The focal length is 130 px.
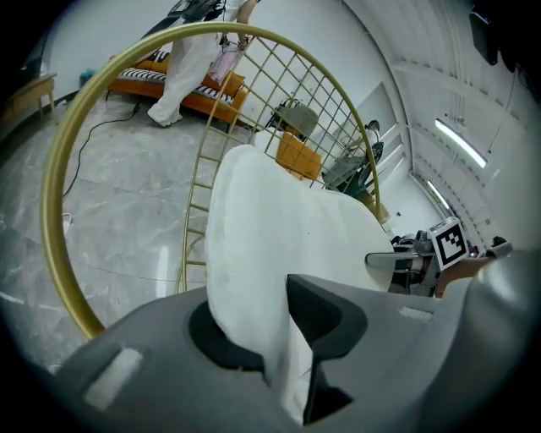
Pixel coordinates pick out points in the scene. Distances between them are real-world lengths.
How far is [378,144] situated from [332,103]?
3.498 feet

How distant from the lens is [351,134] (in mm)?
2316

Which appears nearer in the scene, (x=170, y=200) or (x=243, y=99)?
(x=170, y=200)

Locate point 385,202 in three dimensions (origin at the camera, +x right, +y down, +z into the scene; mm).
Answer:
(5612, -546, 5072)

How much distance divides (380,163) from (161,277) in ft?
17.544

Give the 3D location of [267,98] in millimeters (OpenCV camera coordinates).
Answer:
(-56, -1773, 1574)

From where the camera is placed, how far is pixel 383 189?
4.326 m

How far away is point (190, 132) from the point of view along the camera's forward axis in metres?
1.008

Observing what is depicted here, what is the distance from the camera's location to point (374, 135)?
1.589 m

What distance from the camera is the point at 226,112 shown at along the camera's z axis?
1139mm

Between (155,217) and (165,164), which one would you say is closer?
(155,217)

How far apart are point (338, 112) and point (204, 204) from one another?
2.751 m

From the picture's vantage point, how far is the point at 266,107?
168.7cm

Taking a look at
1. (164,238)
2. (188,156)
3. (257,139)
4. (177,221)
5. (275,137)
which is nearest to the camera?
(164,238)

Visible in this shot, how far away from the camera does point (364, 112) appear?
1887mm

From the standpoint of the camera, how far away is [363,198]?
11.686 ft

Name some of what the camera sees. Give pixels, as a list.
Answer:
- chair (52, 183)

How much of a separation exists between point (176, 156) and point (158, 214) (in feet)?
1.650
